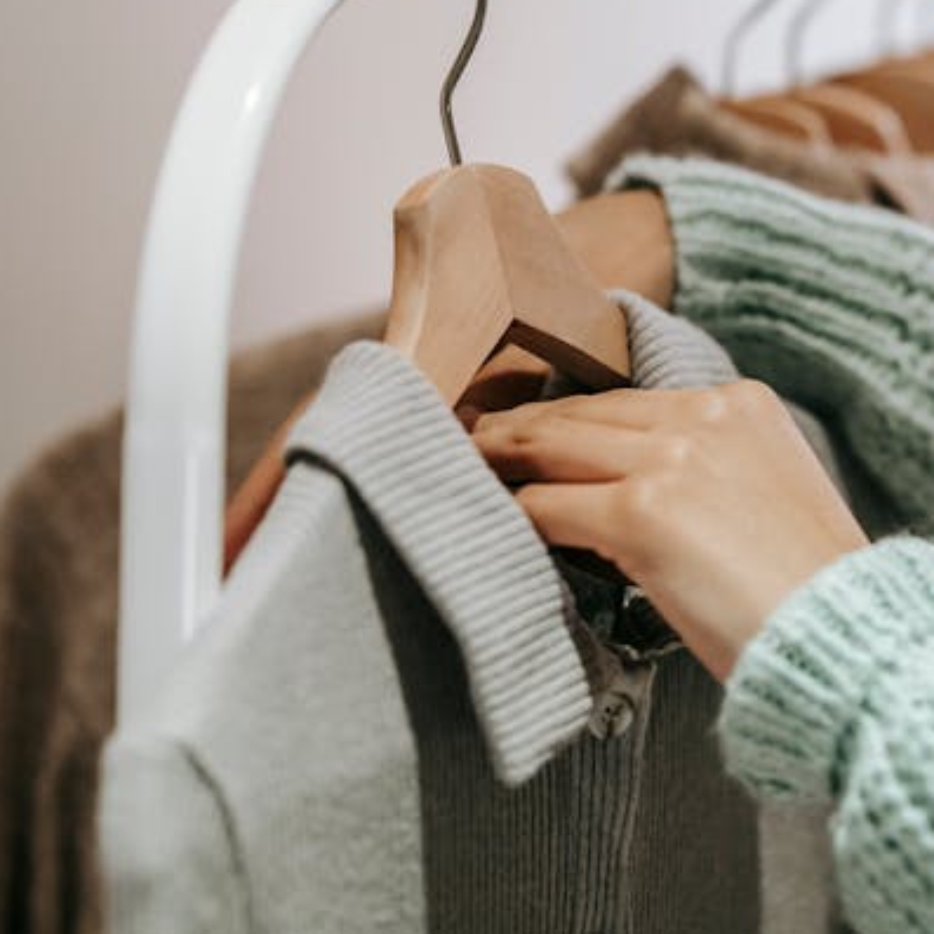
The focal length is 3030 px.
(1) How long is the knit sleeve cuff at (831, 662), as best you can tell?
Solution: Looks like 0.086 meters.
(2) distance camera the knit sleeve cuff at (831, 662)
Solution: Roughly 0.858 meters from the viewpoint.
